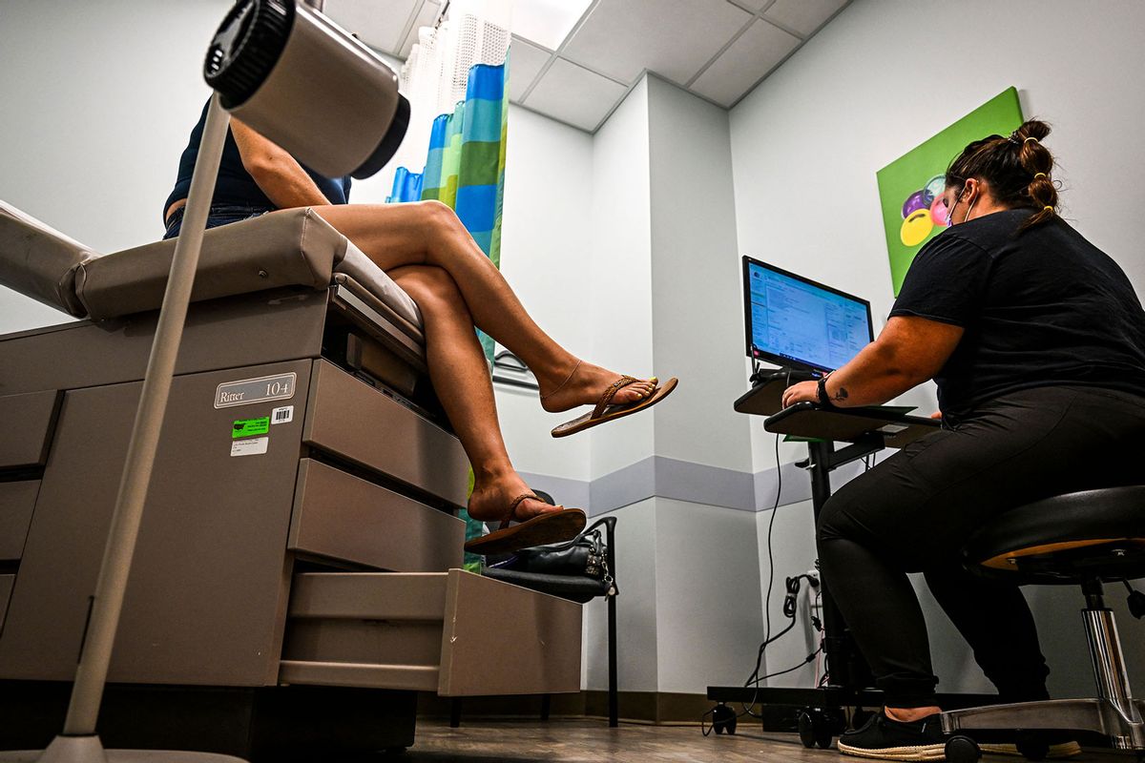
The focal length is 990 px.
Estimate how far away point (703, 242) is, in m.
3.711
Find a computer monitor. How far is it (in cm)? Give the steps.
Pixel: (801, 319)
Endpoints: (743, 294), (864, 345)
Span in the image = sqrt((864 - 743)**2 + (345 - 294)**2) = 131 px
True span ~ 38.4 cm
Depth = focal length * true span / span in the image = 990 * 38.4 / 131 = 290.2 cm
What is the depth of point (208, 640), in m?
1.507
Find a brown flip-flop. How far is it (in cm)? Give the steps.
Pixel: (529, 529)
Endpoints: (465, 546), (586, 517)
Span in the image = sqrt((586 - 465)**2 + (546 - 517)**2) = 124 px
True span ~ 22.1 cm
Depth = focal length * true span / span in the image = 990 * 22.1 / 124 = 176.4 cm
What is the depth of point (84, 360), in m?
1.732
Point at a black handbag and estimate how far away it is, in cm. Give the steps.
Pixel: (563, 567)
Endpoints: (486, 574), (608, 561)
Span in the image = sqrt((608 - 486)**2 + (574 - 561)**2) = 123 px
True span ~ 34.0 cm
Depth = focal length * true span / span in the image = 990 * 34.0 / 123 = 273.7 cm
